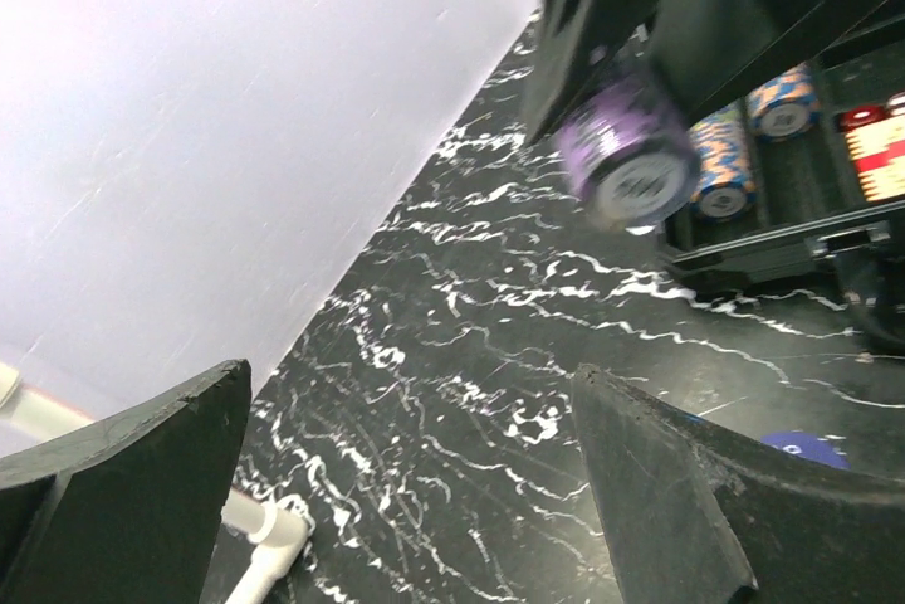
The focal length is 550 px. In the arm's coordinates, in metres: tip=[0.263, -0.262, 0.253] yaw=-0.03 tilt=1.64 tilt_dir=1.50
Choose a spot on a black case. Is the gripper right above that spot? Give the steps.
Black case: pixel (811, 232)
Spot straight below the gripper: (677, 593)
Offset right in the picture ≈ 0.141 m
Offset up in the picture ≈ 0.151 m
Picture right, in the arm's axes = (cos(yaw), sin(yaw)) = (cos(-0.03), sin(-0.03)) = (1.000, -0.030)
Picture up, in the arm's axes = (-sin(yaw), cos(yaw)) = (0.030, 1.000)
Move = offset right × picture right + offset up × picture up = 0.141 × (1.000, -0.030) + 0.151 × (0.030, 1.000) = (0.146, 0.147) m
Target = tip + move = (0.263, -0.262) + (0.146, 0.147) = (0.409, -0.115) m
Distance to move = √(0.146² + 0.147²) = 0.207 m
Lined up (within 0.02 m)? 0.207 ≥ 0.02, so no
